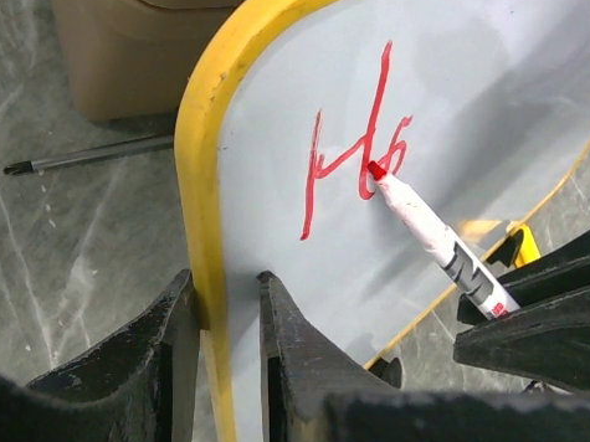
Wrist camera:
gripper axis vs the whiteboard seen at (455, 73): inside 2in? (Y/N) N
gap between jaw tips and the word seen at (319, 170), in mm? Around 43mm
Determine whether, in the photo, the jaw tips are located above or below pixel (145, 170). Below
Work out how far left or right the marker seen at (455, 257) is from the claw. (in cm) 6.5cm to the right
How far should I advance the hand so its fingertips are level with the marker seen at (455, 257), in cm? Around 1.2cm
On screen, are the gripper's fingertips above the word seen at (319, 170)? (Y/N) N
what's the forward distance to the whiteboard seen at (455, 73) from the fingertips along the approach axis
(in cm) Around 4.3cm
